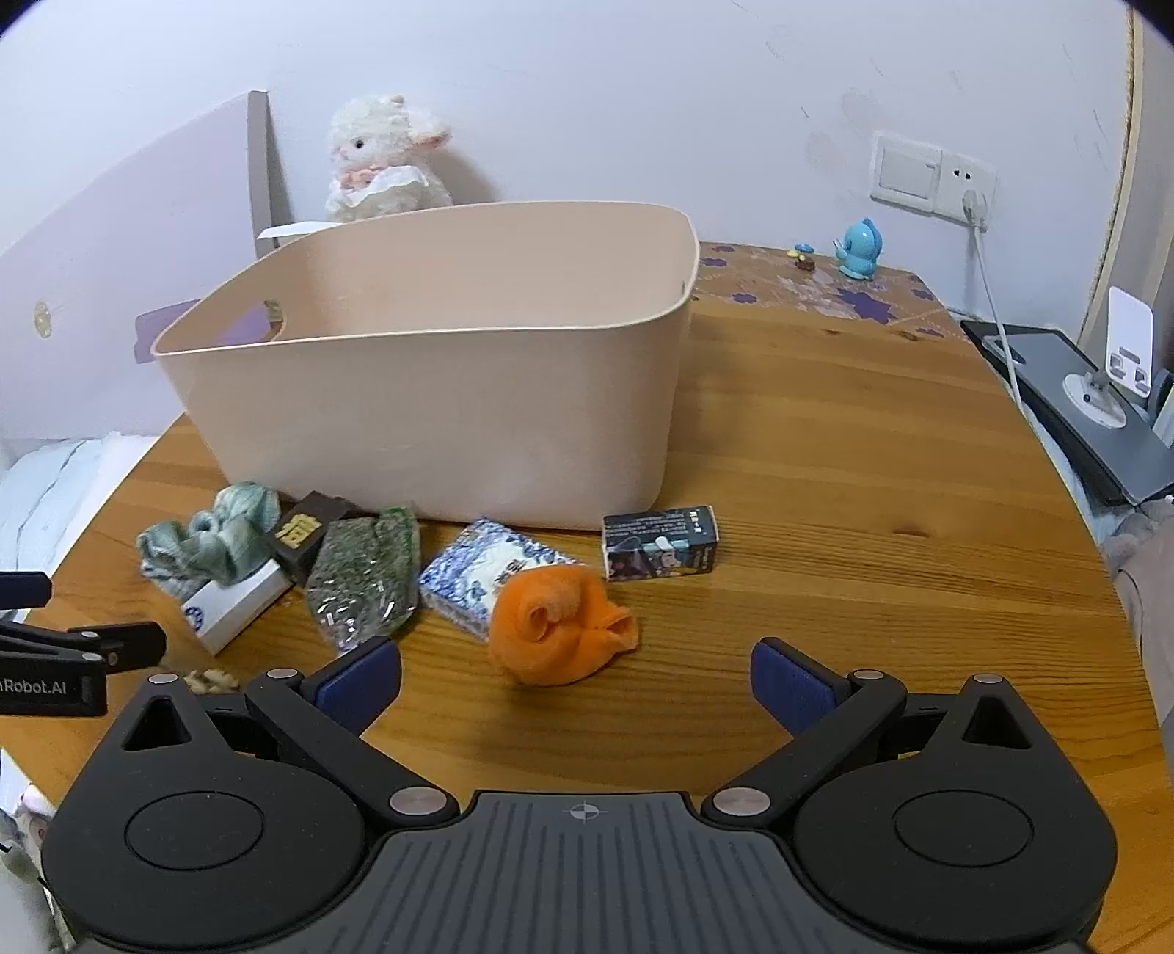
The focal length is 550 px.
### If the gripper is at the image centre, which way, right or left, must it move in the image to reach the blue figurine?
right

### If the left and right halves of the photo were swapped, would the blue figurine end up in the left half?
yes

